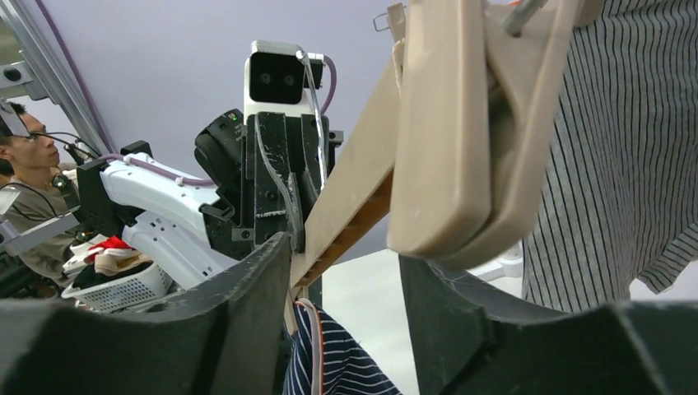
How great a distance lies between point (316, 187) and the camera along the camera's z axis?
8.94 inches

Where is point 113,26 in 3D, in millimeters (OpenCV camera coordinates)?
(-440, -323, 662)

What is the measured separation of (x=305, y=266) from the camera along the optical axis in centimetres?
18.2

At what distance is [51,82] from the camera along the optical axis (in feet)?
2.189

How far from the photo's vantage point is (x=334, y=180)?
0.134 meters

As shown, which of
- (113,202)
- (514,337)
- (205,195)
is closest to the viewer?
(514,337)

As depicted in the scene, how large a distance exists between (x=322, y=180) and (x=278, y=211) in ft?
0.122

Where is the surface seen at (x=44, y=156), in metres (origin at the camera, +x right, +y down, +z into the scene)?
(-1.109, -0.154, 1.293)

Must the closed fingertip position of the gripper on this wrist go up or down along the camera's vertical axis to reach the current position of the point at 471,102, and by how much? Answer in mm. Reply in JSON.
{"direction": "up", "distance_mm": 31}

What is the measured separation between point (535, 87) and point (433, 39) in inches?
0.75

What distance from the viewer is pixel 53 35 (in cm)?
66.1

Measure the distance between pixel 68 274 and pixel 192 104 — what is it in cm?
97.2

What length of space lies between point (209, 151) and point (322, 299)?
46.9 centimetres

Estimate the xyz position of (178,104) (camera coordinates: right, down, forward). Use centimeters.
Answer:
(-34.6, -19.2, 72.4)

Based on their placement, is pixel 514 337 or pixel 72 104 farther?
pixel 72 104

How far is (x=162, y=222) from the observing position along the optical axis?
512mm

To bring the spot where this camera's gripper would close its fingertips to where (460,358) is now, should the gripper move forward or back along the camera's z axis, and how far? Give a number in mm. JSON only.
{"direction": "back", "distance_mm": 84}

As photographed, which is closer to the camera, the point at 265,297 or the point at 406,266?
the point at 265,297

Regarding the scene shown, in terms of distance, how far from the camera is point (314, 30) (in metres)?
0.681

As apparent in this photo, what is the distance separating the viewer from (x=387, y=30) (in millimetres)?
689

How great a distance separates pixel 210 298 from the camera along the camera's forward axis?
0.260 ft

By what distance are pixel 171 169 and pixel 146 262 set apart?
0.572 meters

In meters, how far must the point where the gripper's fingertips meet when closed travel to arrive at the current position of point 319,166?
0.105

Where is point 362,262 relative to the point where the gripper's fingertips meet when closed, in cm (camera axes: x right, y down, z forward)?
(3.6, 12.6, 64.3)

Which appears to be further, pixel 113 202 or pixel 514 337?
pixel 113 202

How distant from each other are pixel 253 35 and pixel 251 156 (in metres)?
0.515

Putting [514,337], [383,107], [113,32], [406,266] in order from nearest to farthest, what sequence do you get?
1. [514,337]
2. [383,107]
3. [406,266]
4. [113,32]
